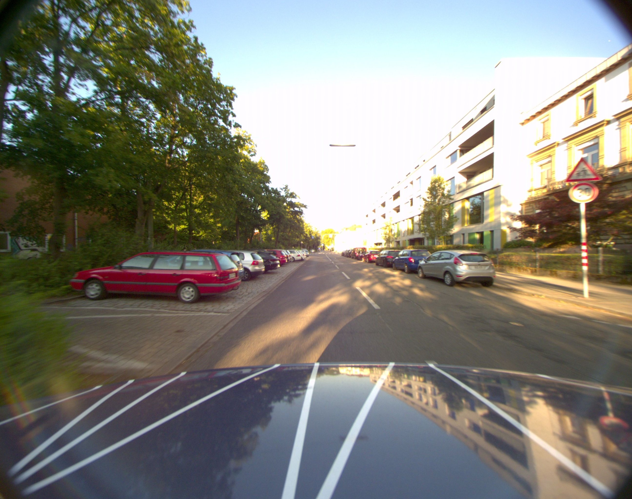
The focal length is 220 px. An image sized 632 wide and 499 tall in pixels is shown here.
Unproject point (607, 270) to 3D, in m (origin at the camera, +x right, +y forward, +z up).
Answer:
(11.45, 8.74, -0.74)

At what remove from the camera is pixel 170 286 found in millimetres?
6082

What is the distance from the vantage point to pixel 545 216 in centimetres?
1142

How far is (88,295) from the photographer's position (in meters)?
6.11

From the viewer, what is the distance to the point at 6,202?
5489 millimetres

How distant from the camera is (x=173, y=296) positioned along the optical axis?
20.4 feet

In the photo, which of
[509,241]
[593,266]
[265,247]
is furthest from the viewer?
[265,247]

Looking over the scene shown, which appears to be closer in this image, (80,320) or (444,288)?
(80,320)

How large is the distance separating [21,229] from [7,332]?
21053mm

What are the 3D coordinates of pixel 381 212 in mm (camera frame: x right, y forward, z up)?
(16139, 55416, 9875)

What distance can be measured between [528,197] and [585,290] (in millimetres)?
13879

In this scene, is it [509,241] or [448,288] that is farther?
[509,241]

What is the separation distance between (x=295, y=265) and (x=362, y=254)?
10110 millimetres

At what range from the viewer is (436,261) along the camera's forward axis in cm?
1002

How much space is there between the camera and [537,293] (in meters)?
7.71

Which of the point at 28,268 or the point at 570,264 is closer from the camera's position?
the point at 28,268

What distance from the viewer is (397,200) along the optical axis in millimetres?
44711

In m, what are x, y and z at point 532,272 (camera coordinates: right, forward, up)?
(11.24, 11.59, -1.07)

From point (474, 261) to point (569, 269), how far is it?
565cm

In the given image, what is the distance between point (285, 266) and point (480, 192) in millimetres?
19891

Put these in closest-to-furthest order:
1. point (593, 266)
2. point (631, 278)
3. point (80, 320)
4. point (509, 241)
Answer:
point (80, 320), point (631, 278), point (593, 266), point (509, 241)

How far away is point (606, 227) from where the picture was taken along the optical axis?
33.3 feet

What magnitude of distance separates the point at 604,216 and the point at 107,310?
58.0ft
